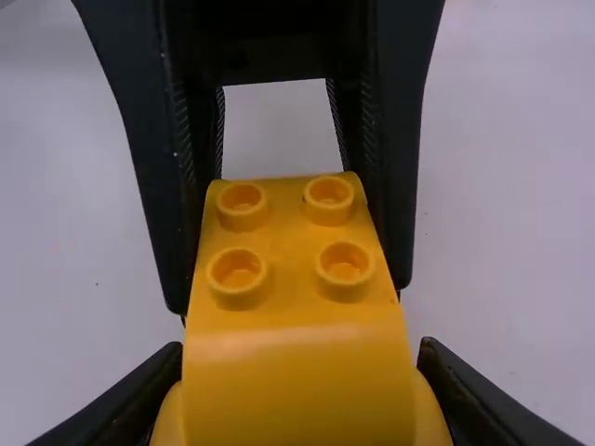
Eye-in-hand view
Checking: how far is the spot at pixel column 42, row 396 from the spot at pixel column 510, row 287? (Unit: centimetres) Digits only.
15.1
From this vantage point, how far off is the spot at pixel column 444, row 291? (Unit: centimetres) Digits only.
12.5
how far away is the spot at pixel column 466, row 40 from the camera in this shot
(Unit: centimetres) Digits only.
28.8
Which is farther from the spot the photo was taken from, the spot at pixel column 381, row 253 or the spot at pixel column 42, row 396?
spot at pixel column 42, row 396
